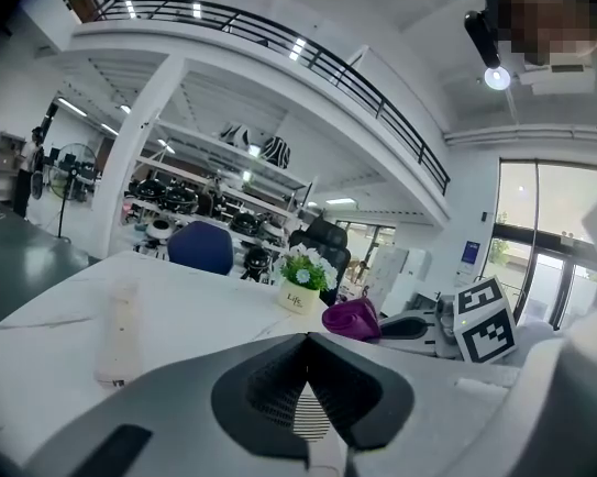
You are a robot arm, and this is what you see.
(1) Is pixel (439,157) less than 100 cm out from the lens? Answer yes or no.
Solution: No.
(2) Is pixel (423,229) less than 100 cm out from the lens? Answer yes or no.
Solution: No.
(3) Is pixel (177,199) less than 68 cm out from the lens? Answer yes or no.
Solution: No.
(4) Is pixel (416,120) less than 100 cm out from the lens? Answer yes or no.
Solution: No.
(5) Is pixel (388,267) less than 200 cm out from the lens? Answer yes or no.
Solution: No.
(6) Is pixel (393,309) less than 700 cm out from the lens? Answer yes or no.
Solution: Yes.
